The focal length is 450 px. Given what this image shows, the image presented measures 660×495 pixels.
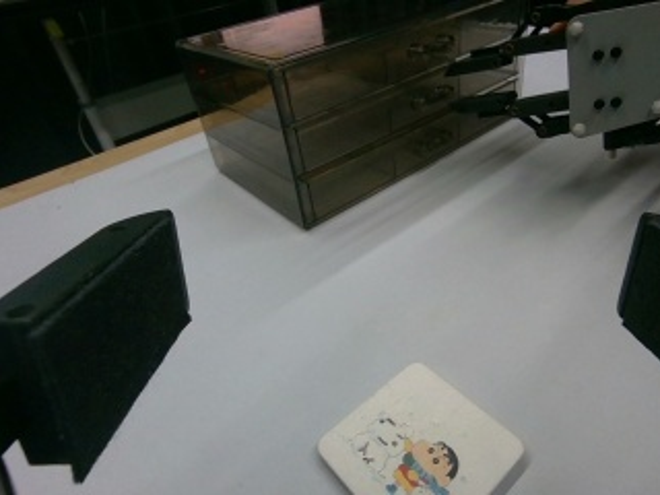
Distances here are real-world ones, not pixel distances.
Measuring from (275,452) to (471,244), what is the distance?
15.8cm

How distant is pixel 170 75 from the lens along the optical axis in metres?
1.90

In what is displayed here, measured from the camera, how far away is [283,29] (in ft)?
0.99

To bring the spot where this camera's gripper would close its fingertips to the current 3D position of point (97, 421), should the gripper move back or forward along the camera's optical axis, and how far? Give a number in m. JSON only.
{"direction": "back", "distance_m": 0.042}

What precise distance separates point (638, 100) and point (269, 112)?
18.9 cm

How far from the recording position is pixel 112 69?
1738 mm

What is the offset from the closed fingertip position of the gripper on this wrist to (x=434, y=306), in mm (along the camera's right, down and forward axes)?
(34, 28, 116)

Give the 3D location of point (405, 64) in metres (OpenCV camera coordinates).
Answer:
(0.049, -0.119, 0.287)

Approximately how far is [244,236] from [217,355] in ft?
0.33

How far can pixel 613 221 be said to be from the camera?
25.7 cm

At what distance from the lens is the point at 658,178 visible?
286 mm

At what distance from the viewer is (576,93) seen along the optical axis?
203mm

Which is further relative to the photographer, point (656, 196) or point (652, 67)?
point (656, 196)

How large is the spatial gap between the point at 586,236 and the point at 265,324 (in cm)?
19.1

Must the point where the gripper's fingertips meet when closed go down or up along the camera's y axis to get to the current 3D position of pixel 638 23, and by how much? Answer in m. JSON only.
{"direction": "up", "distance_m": 0.098}

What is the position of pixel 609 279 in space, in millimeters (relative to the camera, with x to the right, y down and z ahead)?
(146, 17, 220)

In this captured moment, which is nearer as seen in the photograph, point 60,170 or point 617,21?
point 617,21

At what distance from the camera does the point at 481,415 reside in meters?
0.17

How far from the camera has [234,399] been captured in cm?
20.2

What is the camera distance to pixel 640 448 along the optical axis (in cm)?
15.3

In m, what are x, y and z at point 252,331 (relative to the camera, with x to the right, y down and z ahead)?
(-0.039, 0.043, 0.233)

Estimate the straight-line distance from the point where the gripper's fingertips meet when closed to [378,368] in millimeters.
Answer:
106

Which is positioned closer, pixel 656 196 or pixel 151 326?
pixel 151 326

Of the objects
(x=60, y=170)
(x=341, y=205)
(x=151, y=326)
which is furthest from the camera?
(x=60, y=170)

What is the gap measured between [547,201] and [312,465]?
0.720ft

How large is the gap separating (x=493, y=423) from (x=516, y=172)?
210 millimetres

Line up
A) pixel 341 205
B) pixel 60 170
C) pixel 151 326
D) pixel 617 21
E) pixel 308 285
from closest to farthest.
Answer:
1. pixel 151 326
2. pixel 617 21
3. pixel 308 285
4. pixel 341 205
5. pixel 60 170
